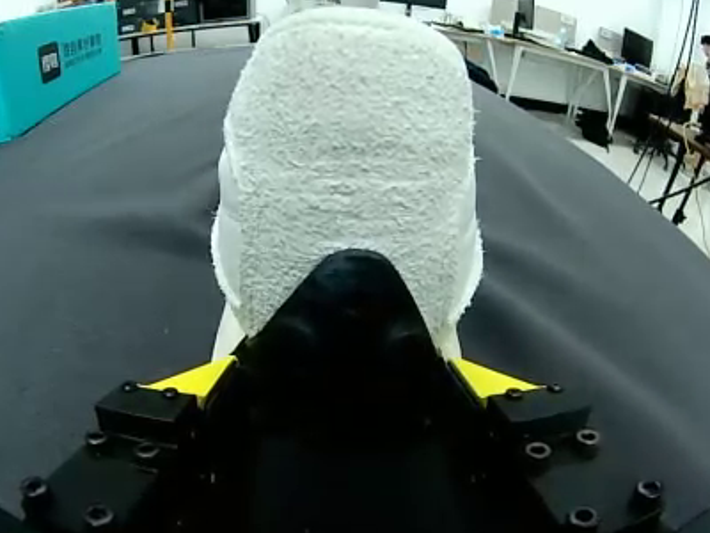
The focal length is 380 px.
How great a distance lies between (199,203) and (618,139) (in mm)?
4327

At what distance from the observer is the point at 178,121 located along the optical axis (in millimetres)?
333

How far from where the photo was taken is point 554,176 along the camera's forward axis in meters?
0.28

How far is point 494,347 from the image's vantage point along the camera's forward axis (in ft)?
0.48

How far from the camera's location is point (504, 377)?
91 mm

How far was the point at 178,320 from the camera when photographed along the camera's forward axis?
0.478 ft

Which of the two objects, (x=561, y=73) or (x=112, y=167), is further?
(x=561, y=73)

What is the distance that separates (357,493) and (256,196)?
0.09 meters

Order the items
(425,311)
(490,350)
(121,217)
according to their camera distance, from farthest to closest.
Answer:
1. (121,217)
2. (490,350)
3. (425,311)

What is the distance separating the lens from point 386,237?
0.08 meters

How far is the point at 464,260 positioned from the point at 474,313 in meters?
0.08

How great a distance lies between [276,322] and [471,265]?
0.05 metres

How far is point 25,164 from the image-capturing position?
0.25m

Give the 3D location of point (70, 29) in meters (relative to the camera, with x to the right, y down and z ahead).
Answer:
(-0.451, -0.354, 0.369)

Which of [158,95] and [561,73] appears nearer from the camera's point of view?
[158,95]

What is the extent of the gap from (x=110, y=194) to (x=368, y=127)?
226 mm

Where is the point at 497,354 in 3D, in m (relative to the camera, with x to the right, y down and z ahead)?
(0.059, 0.037, 0.145)

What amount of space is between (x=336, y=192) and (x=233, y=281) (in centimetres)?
3.3

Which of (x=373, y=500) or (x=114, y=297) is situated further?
(x=114, y=297)

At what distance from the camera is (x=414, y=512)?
96mm

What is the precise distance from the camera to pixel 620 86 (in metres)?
2.78

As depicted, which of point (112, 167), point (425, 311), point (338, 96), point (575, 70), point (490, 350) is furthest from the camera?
point (575, 70)

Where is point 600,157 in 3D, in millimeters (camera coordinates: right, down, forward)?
(2108, -857, 2597)
